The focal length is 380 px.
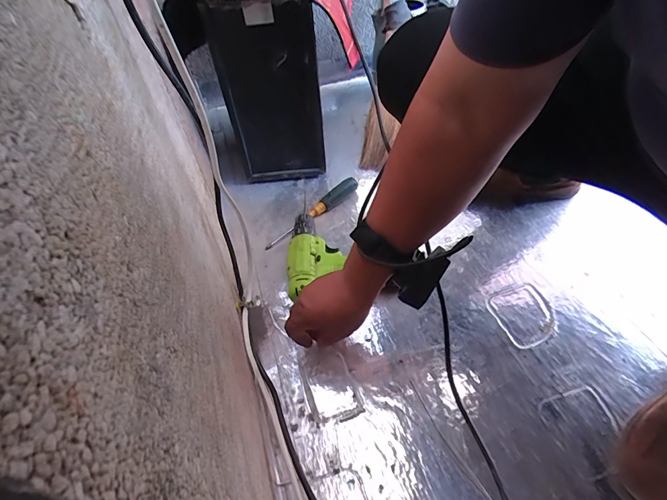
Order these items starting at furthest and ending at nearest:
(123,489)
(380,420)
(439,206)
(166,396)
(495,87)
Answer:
1. (380,420)
2. (439,206)
3. (495,87)
4. (166,396)
5. (123,489)

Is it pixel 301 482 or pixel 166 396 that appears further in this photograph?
pixel 301 482

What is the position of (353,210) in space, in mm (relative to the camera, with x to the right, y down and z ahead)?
(40, -76, 733)

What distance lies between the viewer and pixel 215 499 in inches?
8.49

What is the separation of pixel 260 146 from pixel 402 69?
0.38 metres

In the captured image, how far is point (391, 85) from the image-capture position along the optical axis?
0.45m

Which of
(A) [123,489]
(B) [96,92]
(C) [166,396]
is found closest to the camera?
(A) [123,489]

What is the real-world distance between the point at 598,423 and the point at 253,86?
27.23 inches

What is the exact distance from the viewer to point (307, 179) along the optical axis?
801 mm

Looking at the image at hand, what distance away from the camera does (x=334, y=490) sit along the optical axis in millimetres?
417

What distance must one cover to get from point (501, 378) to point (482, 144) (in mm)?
325

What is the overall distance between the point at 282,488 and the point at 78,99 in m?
0.42

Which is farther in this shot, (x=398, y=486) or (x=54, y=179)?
(x=398, y=486)

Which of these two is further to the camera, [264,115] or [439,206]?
[264,115]

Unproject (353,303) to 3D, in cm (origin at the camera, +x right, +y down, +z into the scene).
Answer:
(2.3, 6.3, 44.7)

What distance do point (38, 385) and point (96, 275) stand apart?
60 millimetres

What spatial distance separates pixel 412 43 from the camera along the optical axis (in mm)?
421

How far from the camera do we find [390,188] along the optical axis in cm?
36.7

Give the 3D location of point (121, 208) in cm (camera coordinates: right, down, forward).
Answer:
(-11.3, -2.2, 20.2)

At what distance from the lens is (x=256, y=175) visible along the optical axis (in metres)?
0.79

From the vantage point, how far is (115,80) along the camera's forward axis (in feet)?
0.85

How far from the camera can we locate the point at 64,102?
0.17 m

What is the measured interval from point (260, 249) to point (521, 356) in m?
0.45
